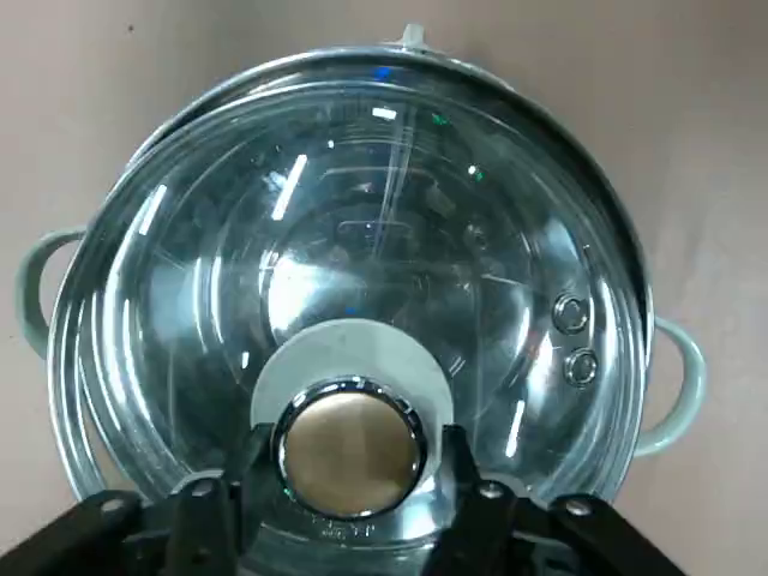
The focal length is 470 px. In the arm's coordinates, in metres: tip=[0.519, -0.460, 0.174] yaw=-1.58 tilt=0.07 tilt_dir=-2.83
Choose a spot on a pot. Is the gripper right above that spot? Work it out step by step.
Pot: at (364, 243)
Where the gripper would land: (361, 445)
Offset right in the picture ≈ -0.002 m
Offset up in the picture ≈ 0.062 m
Picture right, in the arm's axes = (cos(yaw), sin(yaw)) = (cos(-1.58), sin(-1.58)) = (-0.009, -1.000)
Picture up, in the arm's axes = (-sin(yaw), cos(yaw)) = (1.000, -0.009)
Move = offset right · picture right + offset up · picture up = -0.002 · (-0.009, -1.000) + 0.062 · (1.000, -0.009) = (0.062, 0.001) m
New position = tip + move = (0.519, -0.460) + (0.062, 0.001) = (0.581, -0.459) m
Length of the move = √(0.062² + 0.001²) = 0.062 m
Lined up (within 0.02 m)? 0.062 ≥ 0.02, so no
